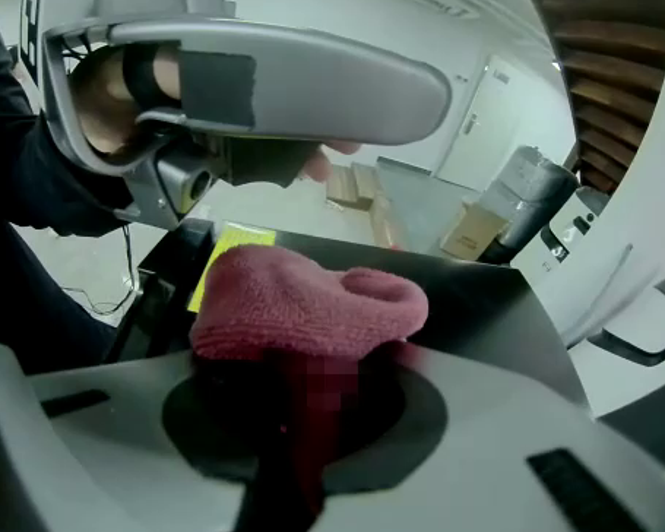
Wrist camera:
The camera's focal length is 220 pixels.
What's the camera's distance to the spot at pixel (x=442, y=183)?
Maybe 3.245 m.
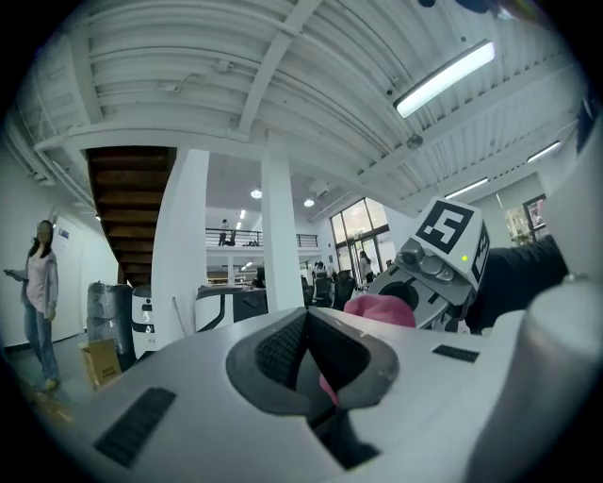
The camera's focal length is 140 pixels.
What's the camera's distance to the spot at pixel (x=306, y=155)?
Maybe 1.603 m.
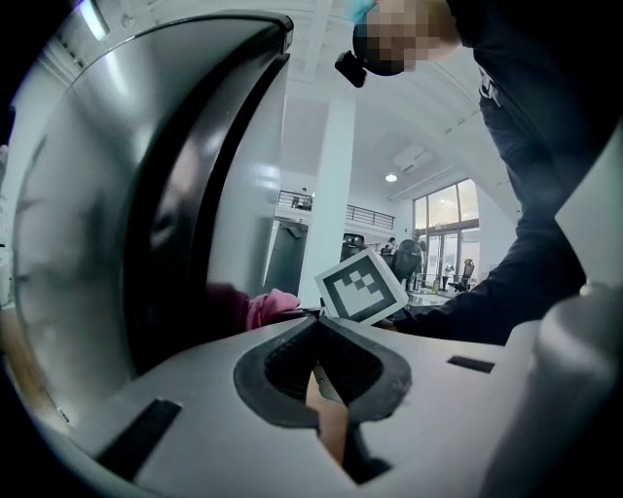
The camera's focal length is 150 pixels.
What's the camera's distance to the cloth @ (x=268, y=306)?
Maybe 0.165 m.
